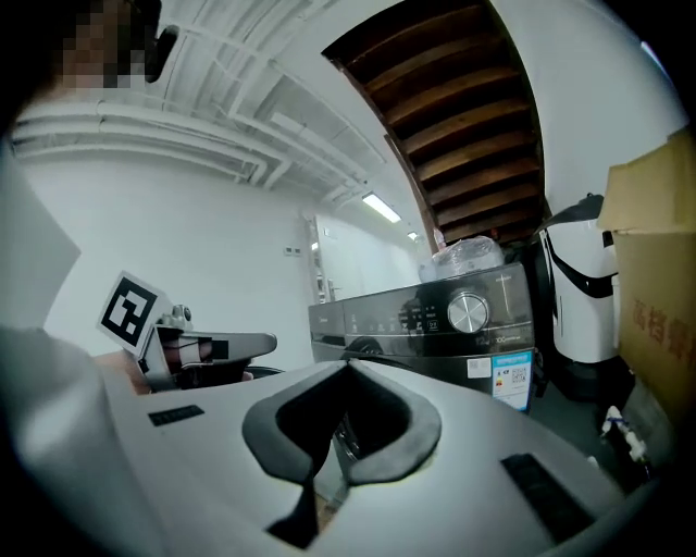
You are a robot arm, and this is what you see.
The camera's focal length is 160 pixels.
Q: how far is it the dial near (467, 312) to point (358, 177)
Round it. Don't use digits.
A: Two hundred thirteen centimetres
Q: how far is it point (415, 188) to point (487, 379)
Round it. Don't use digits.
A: Two hundred eighteen centimetres
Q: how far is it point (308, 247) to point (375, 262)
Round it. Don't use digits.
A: One hundred fifty-one centimetres
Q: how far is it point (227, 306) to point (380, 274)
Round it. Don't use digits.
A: Two hundred fifty-one centimetres
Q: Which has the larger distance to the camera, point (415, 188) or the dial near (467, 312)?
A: Point (415, 188)
